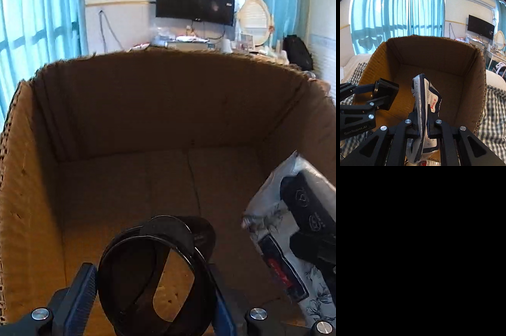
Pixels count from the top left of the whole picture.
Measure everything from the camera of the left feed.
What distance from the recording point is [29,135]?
15.3 centimetres

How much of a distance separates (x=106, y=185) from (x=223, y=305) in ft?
0.68

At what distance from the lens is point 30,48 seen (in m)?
1.55

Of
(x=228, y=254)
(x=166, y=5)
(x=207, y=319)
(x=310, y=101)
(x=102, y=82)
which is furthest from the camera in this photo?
(x=166, y=5)

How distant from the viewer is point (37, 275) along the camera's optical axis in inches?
5.35

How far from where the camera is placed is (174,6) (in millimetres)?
1629

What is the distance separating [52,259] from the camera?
0.18m

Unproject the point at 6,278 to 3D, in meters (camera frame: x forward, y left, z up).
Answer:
(0.090, 0.082, -0.053)

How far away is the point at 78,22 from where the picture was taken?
1.55 meters

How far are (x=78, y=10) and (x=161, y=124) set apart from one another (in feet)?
6.20

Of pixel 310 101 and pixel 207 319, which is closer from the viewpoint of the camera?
pixel 207 319

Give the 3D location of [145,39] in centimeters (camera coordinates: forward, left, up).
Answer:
(177.1, 16.4, 108.6)

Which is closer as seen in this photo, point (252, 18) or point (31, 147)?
point (31, 147)

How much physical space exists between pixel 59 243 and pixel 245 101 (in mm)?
234

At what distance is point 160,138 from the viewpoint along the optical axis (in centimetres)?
25.9

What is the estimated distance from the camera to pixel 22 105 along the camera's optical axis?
135mm

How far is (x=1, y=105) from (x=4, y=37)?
2.042 feet
